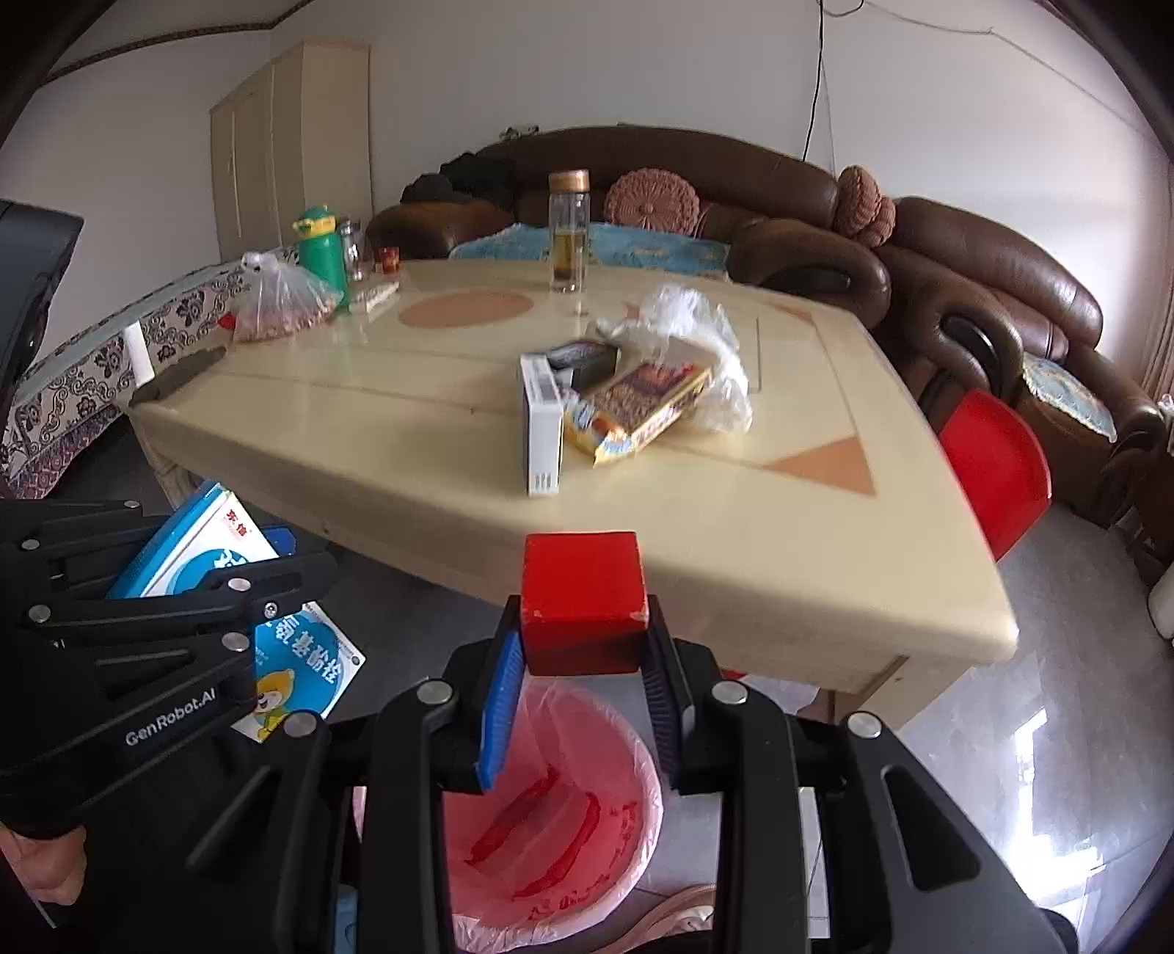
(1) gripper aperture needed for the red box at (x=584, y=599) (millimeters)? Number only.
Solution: 30
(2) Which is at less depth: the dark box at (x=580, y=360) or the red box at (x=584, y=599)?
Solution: red box
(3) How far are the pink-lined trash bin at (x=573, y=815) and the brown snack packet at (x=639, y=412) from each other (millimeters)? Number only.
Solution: 510
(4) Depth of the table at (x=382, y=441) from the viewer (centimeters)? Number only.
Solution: 34
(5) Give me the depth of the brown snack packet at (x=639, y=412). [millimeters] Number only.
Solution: 327
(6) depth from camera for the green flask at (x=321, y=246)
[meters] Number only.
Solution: 0.60
